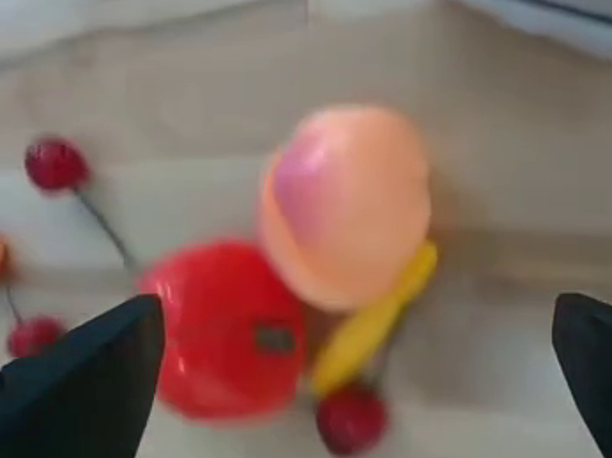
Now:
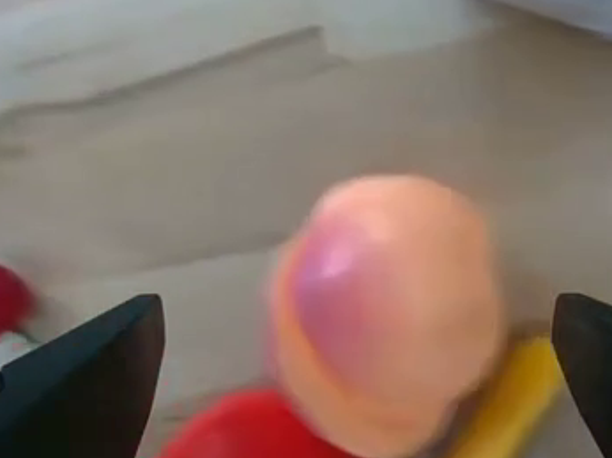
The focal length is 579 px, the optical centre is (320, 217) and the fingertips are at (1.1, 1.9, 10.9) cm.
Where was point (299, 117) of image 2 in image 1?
[288, 56]
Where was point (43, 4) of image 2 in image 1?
out of view
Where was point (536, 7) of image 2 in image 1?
[465, 3]
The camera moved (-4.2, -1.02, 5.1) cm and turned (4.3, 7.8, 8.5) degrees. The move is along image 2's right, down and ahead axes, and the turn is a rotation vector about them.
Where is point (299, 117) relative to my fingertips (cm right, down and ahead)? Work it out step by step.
In image 1: (288, 56)
Lens distortion: small
Without the rotation = (288, 56) rotated by (-4.3, -7.8, -8.5) degrees = (189, 112)
Parallax in x = 189 − 299 = -110 px
Pixels from centre = 189 − 320 = -131 px
Depth = (focal length × move right − pixels from centre × move ahead) / parallax = (579 × (-4.2) − (-131) × 5.1) / (-110) = (-2431.8 − (-668.1)) / (-110) = -1763.7 / (-110) = 16.0 cm
Right of the camera = (x − centre x) × depth / focal length = (299 − 320) × 16.0 / 579 = -0.6 cm
Down from the camera = (y − centre y) × depth / focal length = (117 − 217) × 16.0 / 579 = -2.8 cm
Offset = (right, down, depth) − fingertips = (-0.6, -2.8, 16.0) − (1.1, 1.9, 10.9) = (-1.7, -4.7, 5.1) cm
Between the fingers? no
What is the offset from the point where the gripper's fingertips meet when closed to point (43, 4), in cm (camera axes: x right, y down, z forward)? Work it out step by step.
In image 1: out of view, so can't triangulate
Estimated depth ≈ 18.0 cm
Right of the camera = (x − centre x) × depth / focal length = (43 − 320) × 18.0 / 579 = -8.6 cm
Down from the camera = (y − centre y) × depth / focal length = (4 − 217) × 18.0 / 579 = -6.6 cm
Offset = (right, down, depth) − fingertips = (-8.6, -6.6, 18.0) − (1.1, 1.9, 10.9) = (-9.7, -8.5, 7.1) cm
Between the fingers? no
